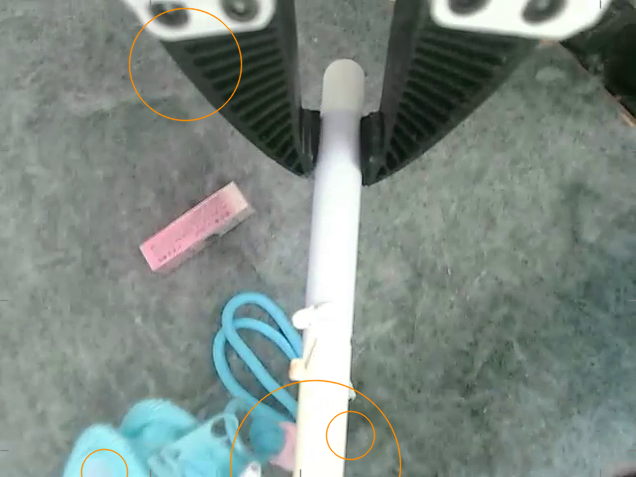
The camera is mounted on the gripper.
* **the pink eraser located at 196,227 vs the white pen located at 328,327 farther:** The pink eraser.
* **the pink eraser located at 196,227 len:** 0.06 m.
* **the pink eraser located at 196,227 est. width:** 0.02 m.
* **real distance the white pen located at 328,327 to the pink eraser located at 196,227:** 0.13 m.
